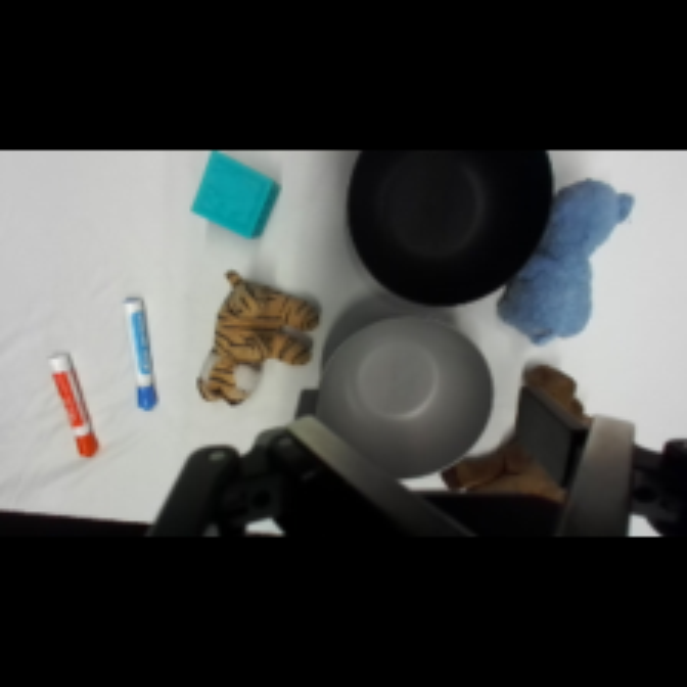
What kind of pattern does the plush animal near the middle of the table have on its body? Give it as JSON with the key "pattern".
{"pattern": "dark stripes on orange-brown"}
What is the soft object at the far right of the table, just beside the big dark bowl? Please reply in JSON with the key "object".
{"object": "blue stuffed toy"}
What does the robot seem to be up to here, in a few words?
Handling a grey bowl among toys
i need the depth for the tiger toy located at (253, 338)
Roughly 0.341 m
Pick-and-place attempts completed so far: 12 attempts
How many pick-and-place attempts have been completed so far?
So far, 12 attempts have been completed.
